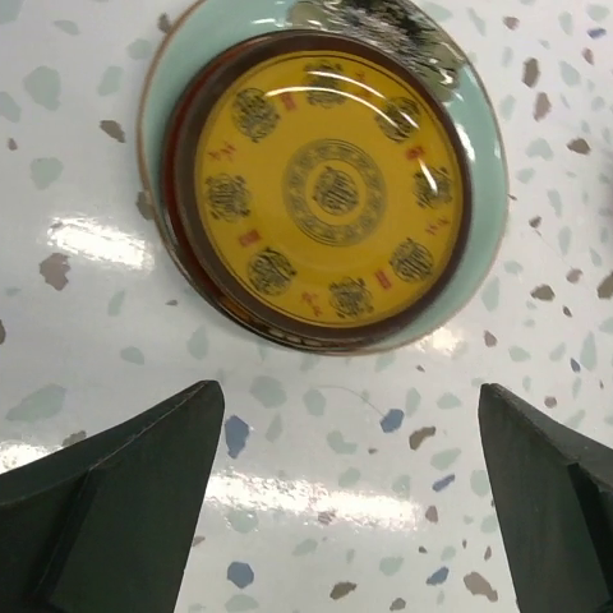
Which way, left or right, should the robot turn its wrist to bring the teal plate seen at <211, 26> to the middle of the picture?
left
To spot the teal plate seen at <211, 26> near the beginning of an edge-to-edge sweep of the photo, should the sweep begin at the left or right edge?
left
